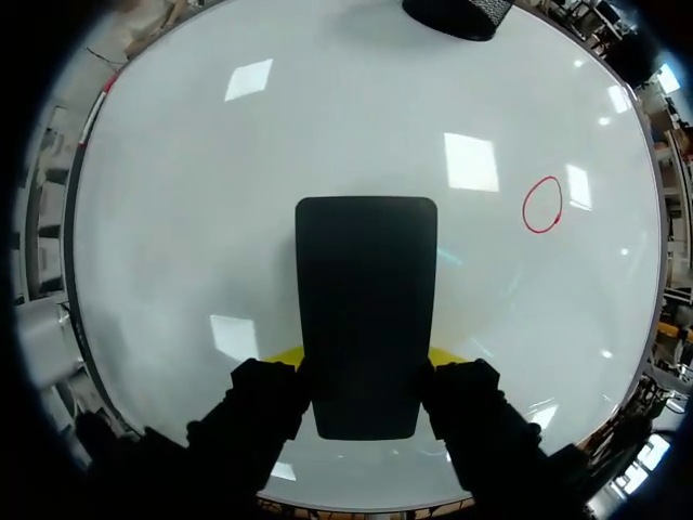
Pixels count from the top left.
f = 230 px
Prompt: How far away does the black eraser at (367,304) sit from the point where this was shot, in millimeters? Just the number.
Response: 80

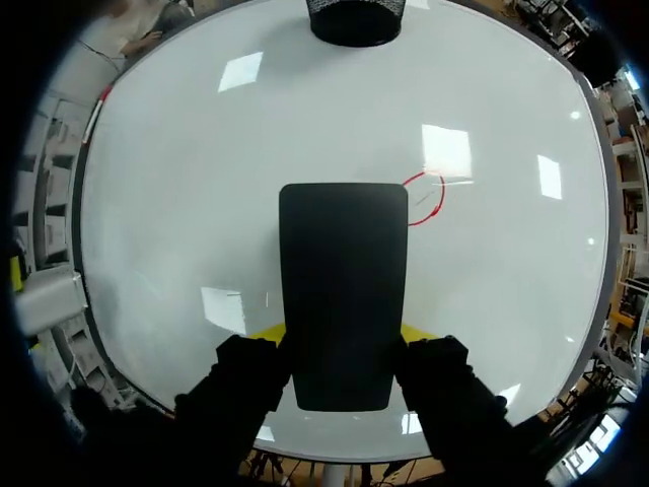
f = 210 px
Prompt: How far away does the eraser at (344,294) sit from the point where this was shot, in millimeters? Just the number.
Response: 83

